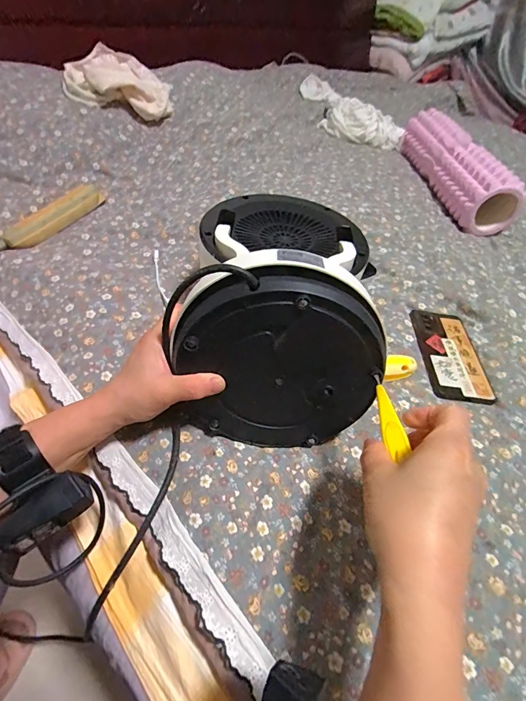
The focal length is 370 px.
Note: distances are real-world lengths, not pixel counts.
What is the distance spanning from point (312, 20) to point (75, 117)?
1.39 metres

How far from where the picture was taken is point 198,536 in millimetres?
328

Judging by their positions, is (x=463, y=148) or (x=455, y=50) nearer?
(x=463, y=148)

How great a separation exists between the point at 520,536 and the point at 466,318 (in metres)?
0.33

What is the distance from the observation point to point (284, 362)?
0.33 m

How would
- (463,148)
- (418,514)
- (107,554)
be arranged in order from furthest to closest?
(463,148) → (107,554) → (418,514)

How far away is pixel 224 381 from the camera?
0.34 m

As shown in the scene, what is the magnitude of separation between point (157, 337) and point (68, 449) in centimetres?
12.8

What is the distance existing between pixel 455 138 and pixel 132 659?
1128 mm

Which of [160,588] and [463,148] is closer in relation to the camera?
[160,588]

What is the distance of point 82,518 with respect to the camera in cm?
38.0

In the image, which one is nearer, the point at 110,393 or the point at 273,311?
the point at 273,311

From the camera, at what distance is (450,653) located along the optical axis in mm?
179

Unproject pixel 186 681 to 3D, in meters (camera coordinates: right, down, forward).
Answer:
(-0.062, 0.271, 0.302)

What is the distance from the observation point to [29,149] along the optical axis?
2.231 ft

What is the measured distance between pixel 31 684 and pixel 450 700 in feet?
2.69

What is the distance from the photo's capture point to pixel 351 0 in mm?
1596

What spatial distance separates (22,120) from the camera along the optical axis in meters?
0.69

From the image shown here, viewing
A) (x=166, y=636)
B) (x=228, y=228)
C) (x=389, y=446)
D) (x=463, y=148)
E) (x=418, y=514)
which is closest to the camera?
(x=418, y=514)

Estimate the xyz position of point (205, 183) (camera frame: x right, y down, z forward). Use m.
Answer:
(-0.121, -0.354, 0.783)

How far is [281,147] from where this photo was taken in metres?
0.91

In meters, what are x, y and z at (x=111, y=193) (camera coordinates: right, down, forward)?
(-0.285, -0.295, 0.696)

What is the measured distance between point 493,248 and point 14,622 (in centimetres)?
115.5
